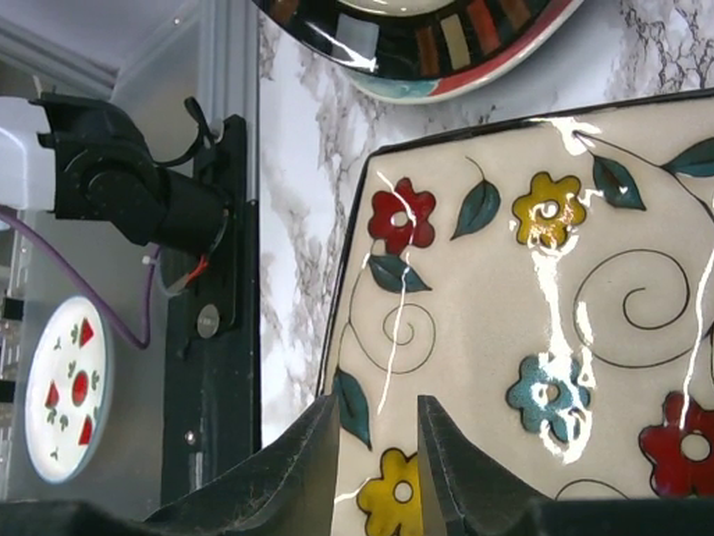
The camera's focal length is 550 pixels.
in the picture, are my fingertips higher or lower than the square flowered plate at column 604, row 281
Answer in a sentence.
The fingertips are lower in the picture.
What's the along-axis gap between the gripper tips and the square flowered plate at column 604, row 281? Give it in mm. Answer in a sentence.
Only counting the approach direction, the square flowered plate at column 604, row 281 is forward of the fingertip plane by 76 mm.
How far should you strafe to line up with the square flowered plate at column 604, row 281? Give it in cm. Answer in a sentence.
I need to move sideways to line up with the square flowered plate at column 604, row 281, and the move is 8.9 cm right.
